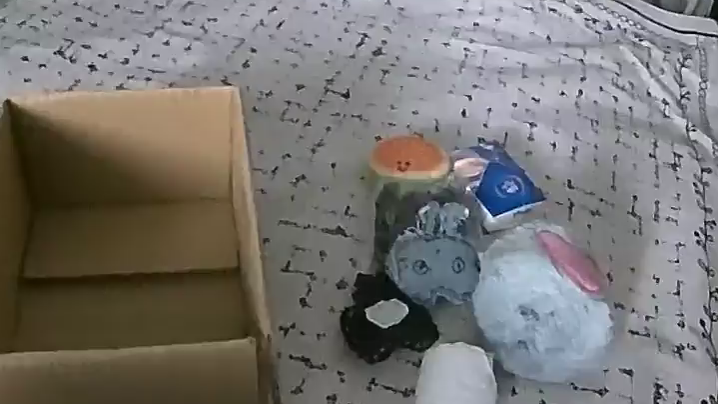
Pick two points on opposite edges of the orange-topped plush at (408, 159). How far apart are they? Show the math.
Real span ≈ 5.7 cm
Edges: (370, 159), (449, 159)
Span in the image = 449 - 370 = 79 px
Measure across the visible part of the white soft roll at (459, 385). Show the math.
Real span ≈ 4.5 cm
Edges: (419, 379), (497, 391)
Span in the image = √((497 - 419)² + (391 - 379)²) = 79 px
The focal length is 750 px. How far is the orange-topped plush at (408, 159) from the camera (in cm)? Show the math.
Distance from the camera = focal length · real span / span in the image = 750 · 5.7 / 79 = 54.1 cm
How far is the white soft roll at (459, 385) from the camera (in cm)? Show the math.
Distance from the camera = focal length · real span / span in the image = 750 · 4.5 / 79 = 42.7 cm
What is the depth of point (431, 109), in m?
0.621
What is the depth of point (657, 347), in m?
0.481
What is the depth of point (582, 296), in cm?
40.3
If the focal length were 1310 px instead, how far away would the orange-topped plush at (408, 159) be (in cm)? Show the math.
Distance from the camera = focal length · real span / span in the image = 1310 · 5.7 / 79 = 94.5 cm
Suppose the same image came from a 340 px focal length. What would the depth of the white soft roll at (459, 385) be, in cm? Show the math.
Distance from the camera = focal length · real span / span in the image = 340 · 4.5 / 79 = 19.4 cm
